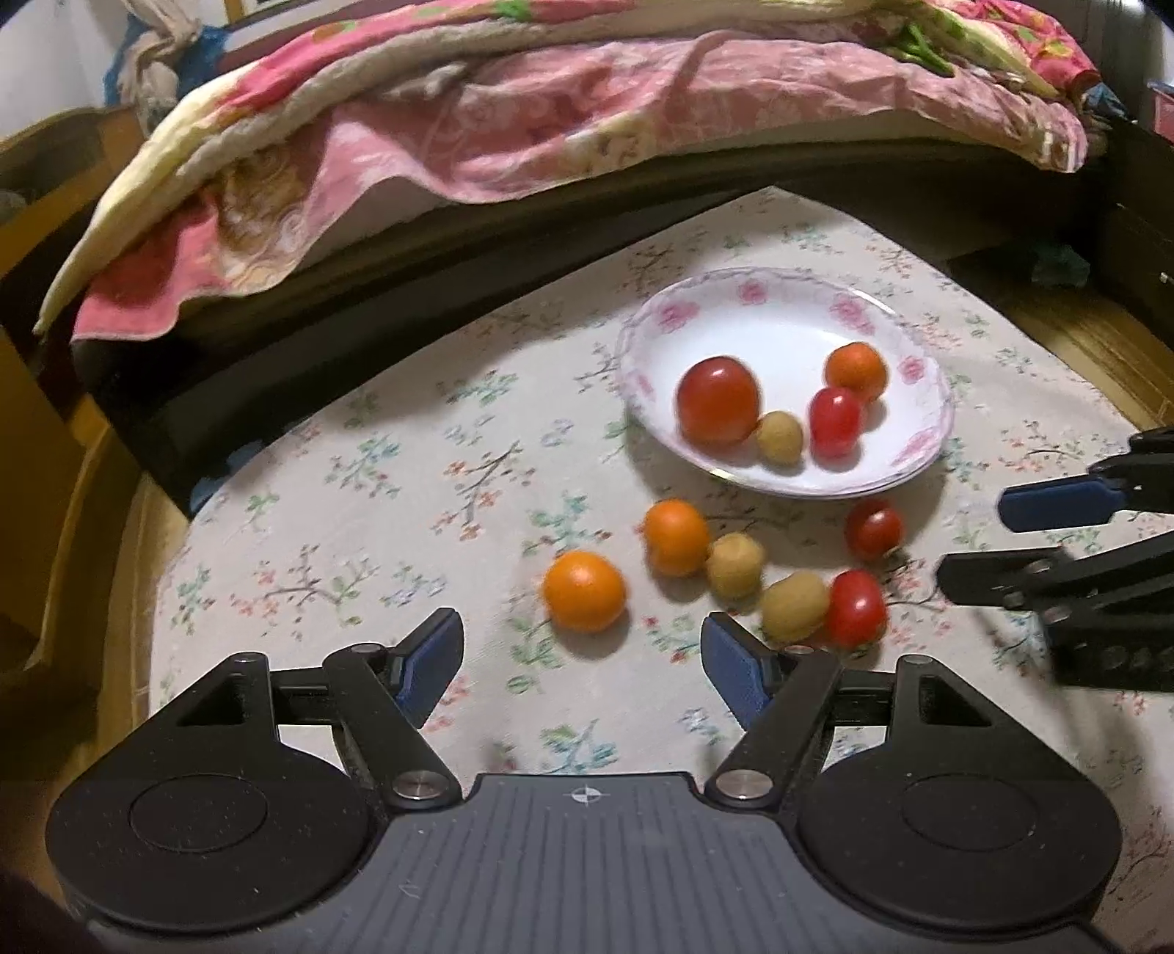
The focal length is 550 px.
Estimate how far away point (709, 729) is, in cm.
19.3
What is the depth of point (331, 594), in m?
0.24
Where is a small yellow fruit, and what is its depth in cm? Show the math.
Pixel: (735, 561)
Edge pixels: (729, 599), (740, 532)
Size in pixels = √((740 - 729)² + (599 - 532)²) = 68 px
Physical size ≈ 2.8 cm
Distance from the camera = focal length · physical size / size in pixels = 550 · 2.8 / 68 = 22.6 cm
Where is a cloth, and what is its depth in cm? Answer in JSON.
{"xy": [438, 485], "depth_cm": 27.8}
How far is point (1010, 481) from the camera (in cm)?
24.2
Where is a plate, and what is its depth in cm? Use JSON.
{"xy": [776, 319], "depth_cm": 31.8}
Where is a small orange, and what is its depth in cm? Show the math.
Pixel: (585, 591)
Edge pixels: (543, 582), (625, 602)
Size in pixels = √((625 - 543)² + (602 - 582)²) = 84 px
Physical size ≈ 3.3 cm
Distance from the camera = focal length · physical size / size in pixels = 550 · 3.3 / 84 = 21.6 cm
